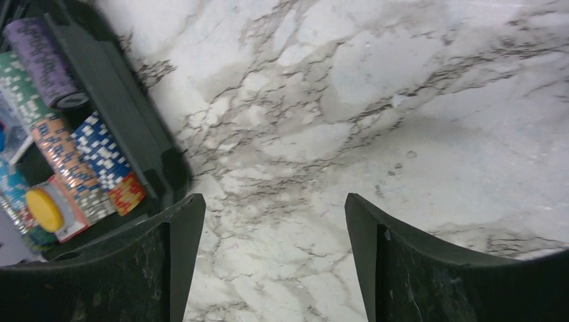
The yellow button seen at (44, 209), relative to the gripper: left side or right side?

Left.

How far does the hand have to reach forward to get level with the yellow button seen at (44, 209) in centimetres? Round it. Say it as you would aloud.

Eight centimetres.

